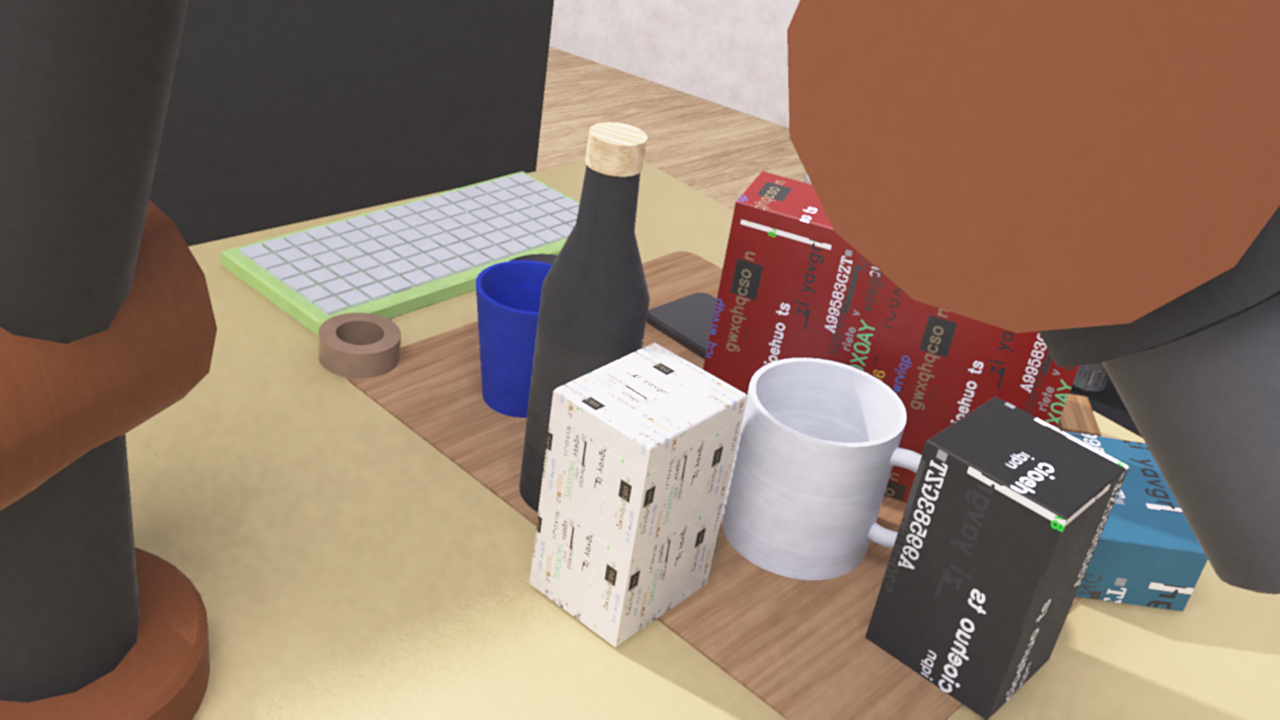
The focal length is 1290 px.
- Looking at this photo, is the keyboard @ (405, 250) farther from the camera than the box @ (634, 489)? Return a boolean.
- true
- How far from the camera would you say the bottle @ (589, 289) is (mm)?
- around 681 mm
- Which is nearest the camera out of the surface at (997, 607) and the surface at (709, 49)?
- the surface at (997, 607)
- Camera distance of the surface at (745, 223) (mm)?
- around 771 mm
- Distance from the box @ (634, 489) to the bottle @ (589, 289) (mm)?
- around 119 mm
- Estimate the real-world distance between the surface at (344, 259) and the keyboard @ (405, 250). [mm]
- around 48 mm
